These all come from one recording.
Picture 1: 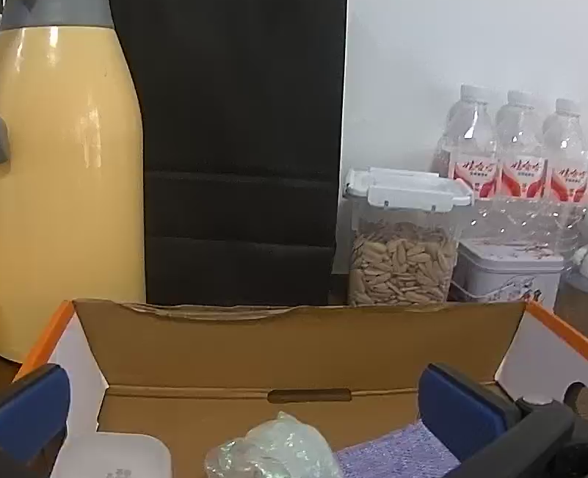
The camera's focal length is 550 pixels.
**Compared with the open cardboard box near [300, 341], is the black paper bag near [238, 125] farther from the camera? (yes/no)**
Yes

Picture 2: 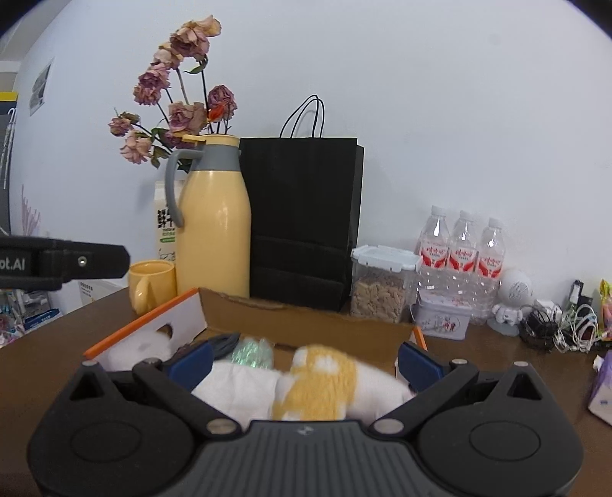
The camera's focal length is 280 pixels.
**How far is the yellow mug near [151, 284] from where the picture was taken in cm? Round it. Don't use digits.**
Forty-four centimetres

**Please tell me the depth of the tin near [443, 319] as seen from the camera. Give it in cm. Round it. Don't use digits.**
Forty-six centimetres

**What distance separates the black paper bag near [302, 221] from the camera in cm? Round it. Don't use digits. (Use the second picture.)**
Fifty-three centimetres

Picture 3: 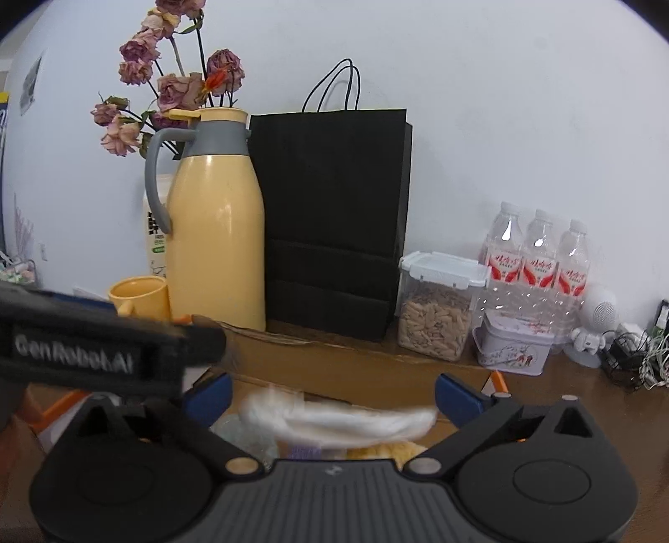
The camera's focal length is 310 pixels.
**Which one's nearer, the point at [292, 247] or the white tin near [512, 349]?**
The white tin near [512, 349]

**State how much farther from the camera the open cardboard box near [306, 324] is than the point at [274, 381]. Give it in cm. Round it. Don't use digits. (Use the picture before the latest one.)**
Ten centimetres

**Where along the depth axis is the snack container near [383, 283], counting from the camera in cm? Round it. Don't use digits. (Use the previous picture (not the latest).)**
Forty-nine centimetres

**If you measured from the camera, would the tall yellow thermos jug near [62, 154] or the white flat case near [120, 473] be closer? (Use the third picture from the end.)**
The white flat case

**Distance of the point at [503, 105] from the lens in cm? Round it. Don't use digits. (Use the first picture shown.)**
Sixty-one centimetres

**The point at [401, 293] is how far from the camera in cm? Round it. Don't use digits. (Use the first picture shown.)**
Fifty-two centimetres

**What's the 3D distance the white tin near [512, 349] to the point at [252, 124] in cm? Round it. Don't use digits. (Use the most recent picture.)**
Fifty-one centimetres

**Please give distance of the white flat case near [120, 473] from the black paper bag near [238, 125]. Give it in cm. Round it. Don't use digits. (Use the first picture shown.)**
Thirty-seven centimetres

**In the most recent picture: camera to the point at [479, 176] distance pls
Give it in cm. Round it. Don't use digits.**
Forty-four centimetres

